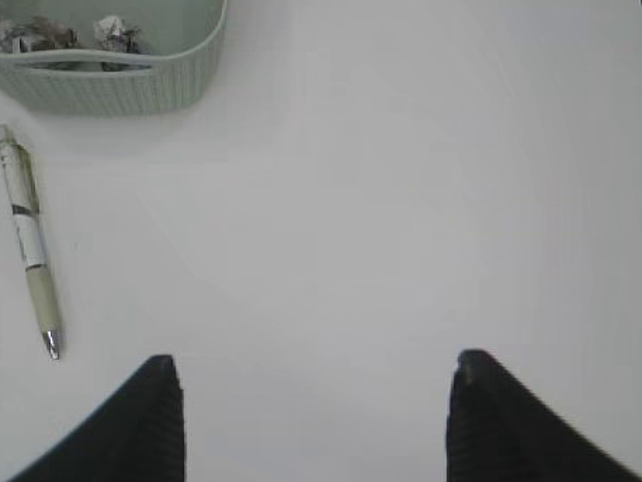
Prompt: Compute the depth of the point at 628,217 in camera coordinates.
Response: 0.471 m

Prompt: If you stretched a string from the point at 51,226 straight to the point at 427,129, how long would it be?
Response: 0.251 m

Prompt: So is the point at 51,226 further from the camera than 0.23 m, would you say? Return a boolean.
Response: True

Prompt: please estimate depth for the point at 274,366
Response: 0.415 m

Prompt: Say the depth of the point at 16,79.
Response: 0.374 m

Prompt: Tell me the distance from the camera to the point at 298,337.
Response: 0.421 m

